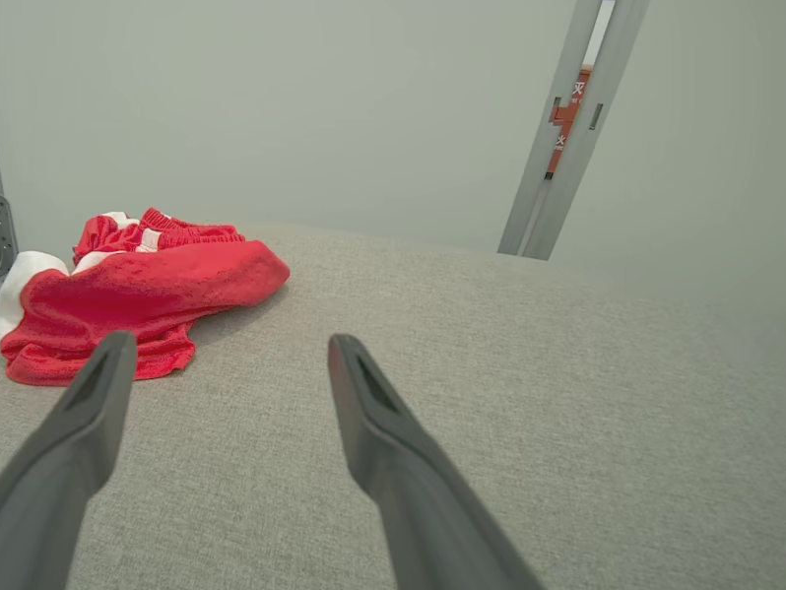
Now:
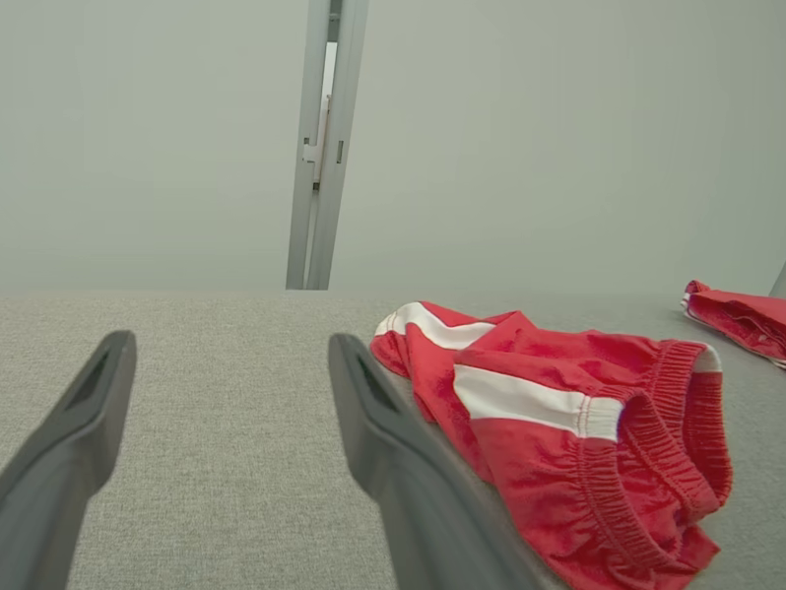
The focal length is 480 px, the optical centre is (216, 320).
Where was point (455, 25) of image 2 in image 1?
out of view
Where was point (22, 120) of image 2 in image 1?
[260, 60]
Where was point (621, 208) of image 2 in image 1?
out of view
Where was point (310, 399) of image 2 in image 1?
[555, 354]
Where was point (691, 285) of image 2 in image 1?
out of view
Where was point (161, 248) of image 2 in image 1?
[368, 200]
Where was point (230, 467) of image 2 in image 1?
[472, 393]
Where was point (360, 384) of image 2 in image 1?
on the gripper
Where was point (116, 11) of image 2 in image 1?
out of view
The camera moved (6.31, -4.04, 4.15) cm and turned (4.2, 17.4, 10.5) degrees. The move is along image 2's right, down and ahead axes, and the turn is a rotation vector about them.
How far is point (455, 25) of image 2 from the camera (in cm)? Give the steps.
In image 1: out of view, so can't triangulate
Estimated depth ≈ 69.7 cm
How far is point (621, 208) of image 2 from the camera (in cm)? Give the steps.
In image 1: out of view, so can't triangulate
Estimated depth ≈ 82.8 cm
